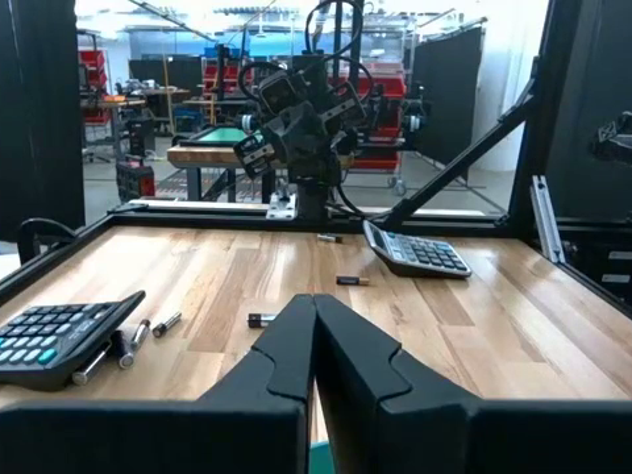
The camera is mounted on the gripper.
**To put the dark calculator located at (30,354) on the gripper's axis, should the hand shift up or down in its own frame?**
Move down.

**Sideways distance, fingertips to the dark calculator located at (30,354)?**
Maybe 22.4 cm to the left.

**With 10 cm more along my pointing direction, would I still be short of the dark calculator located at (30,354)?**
Yes

